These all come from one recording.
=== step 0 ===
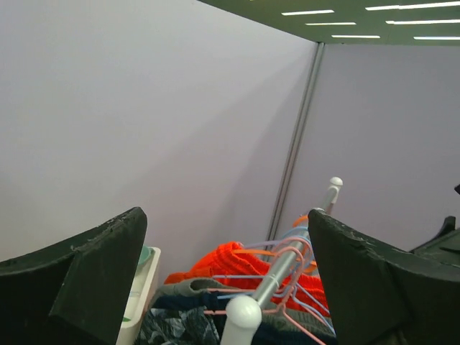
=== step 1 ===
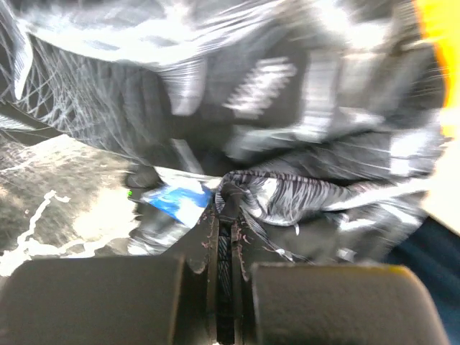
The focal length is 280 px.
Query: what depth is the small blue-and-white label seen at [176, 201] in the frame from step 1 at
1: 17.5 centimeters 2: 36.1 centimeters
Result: 1: 17.5 centimeters
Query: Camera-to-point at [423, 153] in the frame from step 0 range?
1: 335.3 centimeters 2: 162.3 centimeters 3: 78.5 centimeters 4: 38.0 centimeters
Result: 3: 78.5 centimeters
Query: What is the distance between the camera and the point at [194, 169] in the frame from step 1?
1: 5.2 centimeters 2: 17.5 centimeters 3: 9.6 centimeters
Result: 2: 17.5 centimeters
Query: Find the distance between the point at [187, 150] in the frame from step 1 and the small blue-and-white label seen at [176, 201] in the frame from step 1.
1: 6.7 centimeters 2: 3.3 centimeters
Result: 2: 3.3 centimeters
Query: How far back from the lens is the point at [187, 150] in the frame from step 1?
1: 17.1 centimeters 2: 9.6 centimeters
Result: 1: 17.1 centimeters
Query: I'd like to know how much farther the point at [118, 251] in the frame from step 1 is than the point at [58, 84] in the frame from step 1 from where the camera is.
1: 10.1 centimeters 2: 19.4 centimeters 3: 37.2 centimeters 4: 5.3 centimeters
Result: 4: 5.3 centimeters
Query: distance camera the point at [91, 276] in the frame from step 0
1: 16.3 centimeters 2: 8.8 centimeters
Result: 2: 8.8 centimeters
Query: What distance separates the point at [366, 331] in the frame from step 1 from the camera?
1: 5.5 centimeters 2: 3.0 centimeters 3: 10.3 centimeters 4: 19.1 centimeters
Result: 2: 3.0 centimeters
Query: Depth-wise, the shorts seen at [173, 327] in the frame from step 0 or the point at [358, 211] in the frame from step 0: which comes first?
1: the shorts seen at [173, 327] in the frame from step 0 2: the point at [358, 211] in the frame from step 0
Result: 1: the shorts seen at [173, 327] in the frame from step 0
